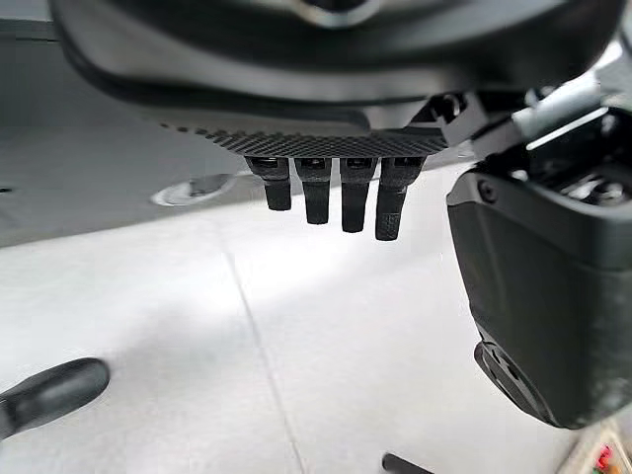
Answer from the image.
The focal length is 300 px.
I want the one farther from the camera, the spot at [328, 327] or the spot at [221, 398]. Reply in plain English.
Measured from the camera, the farther of the spot at [328, 327] and the spot at [221, 398] is the spot at [328, 327].
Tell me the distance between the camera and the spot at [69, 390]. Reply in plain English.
The spot at [69, 390] has a depth from the camera of 0.402 m.
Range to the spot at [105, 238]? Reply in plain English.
The estimated depth of the spot at [105, 238] from the camera is 0.480 m.
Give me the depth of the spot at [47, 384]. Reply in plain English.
The estimated depth of the spot at [47, 384] from the camera is 0.391 m.
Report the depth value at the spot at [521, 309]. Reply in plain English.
The image puts the spot at [521, 309] at a depth of 0.076 m.
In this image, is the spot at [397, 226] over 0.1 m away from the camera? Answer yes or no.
Yes
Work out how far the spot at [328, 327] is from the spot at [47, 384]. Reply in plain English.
Going straight from the spot at [328, 327] to the spot at [47, 384] covers 0.431 m.
